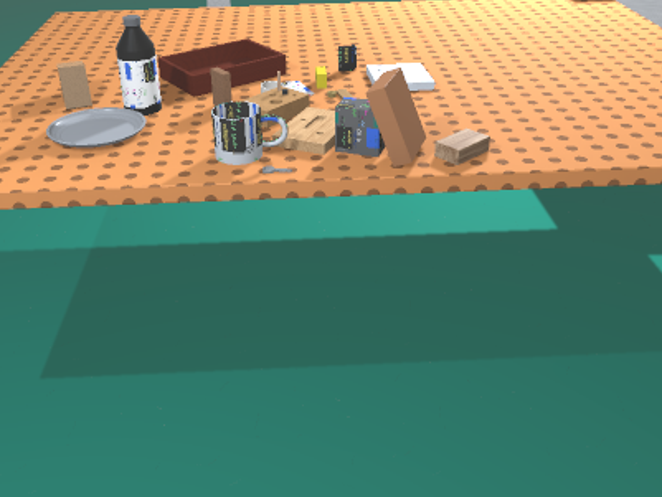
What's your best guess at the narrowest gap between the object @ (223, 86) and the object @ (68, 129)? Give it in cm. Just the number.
14
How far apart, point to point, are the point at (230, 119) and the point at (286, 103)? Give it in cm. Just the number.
20
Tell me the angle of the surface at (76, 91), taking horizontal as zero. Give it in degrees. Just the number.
58
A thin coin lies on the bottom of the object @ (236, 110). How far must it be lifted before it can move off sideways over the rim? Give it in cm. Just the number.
7
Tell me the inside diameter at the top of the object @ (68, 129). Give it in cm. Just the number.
16
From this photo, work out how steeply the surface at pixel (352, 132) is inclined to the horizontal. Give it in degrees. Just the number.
90
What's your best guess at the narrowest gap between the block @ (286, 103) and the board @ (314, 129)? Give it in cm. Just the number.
2
